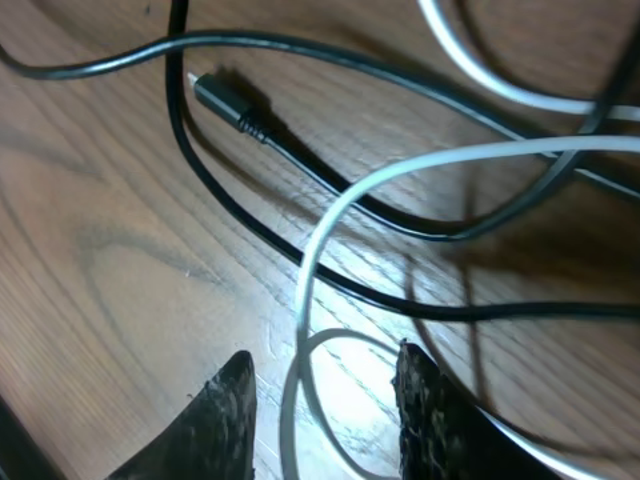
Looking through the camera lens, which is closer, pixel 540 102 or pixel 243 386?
pixel 243 386

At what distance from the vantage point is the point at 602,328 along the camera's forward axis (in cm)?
11.1

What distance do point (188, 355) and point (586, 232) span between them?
0.516 feet

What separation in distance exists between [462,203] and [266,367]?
9.7 cm

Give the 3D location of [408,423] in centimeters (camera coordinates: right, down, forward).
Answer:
(1.8, 3.7, 8.8)

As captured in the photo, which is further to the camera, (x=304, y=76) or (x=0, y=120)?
(x=0, y=120)

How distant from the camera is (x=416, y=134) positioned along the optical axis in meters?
0.125

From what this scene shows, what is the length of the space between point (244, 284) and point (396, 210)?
6.8 cm

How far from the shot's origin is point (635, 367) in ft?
0.359

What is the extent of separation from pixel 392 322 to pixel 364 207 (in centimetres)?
3.8

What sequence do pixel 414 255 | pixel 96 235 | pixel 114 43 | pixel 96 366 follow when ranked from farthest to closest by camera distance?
1. pixel 96 366
2. pixel 96 235
3. pixel 114 43
4. pixel 414 255

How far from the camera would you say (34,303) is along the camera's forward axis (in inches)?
9.63

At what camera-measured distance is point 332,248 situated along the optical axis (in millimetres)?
145

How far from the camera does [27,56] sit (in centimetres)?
20.5

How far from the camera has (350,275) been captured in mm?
143

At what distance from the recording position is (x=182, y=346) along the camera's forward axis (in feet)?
0.623

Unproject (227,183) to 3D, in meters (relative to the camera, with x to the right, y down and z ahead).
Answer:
(-0.034, -0.021, 0.161)

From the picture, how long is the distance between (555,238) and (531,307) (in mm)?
20

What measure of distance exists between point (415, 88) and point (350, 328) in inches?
3.11

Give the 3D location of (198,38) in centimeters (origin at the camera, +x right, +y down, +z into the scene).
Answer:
(-4.2, -7.0, 14.8)

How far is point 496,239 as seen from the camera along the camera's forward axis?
4.71 inches

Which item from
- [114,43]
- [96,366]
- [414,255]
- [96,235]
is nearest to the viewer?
[414,255]
